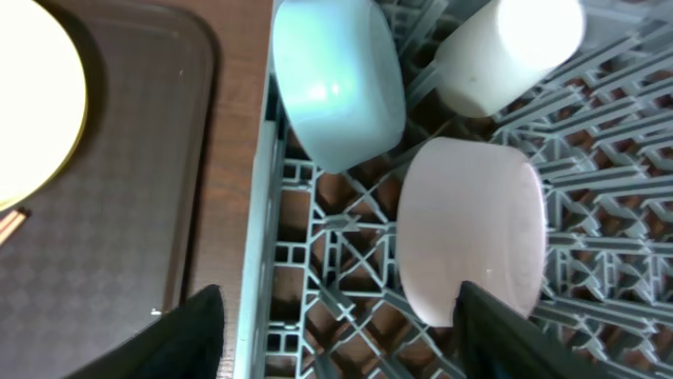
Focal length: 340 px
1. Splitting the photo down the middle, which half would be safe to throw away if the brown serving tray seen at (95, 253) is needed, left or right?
right
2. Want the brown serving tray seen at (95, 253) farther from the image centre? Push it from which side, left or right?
right
